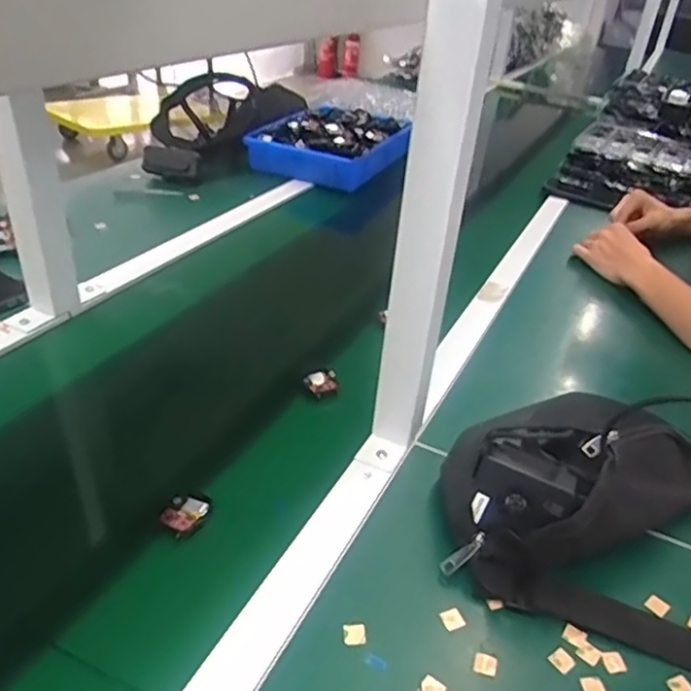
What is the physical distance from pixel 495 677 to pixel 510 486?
0.456ft

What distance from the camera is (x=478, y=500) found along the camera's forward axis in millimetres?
501

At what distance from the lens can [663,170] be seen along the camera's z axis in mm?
1395

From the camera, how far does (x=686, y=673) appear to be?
0.445m

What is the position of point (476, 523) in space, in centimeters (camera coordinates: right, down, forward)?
(10.6, 14.3, 50.3)

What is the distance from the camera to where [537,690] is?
1.397 feet

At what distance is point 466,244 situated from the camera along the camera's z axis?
9.091ft

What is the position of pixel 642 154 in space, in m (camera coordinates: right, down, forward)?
(0.678, -0.434, 1.457)

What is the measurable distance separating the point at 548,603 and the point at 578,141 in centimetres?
133.7

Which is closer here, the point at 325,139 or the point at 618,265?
the point at 618,265

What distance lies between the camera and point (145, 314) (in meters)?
0.859

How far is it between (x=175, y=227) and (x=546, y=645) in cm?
96.4

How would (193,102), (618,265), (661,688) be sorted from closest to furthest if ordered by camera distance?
(661,688) < (618,265) < (193,102)

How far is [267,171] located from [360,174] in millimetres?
202

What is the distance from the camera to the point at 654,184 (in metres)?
1.406

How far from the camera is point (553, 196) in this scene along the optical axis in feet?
4.507

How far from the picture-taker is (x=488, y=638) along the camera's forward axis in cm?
45.6

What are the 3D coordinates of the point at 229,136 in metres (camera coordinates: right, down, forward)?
(-0.248, -0.450, 1.443)

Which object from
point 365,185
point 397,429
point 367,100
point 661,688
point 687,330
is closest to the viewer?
point 661,688

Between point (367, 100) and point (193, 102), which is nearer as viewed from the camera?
point (193, 102)

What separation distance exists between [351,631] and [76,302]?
1.795 ft

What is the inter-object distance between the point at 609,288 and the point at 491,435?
599 mm

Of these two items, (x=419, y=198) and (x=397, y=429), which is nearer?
(x=419, y=198)
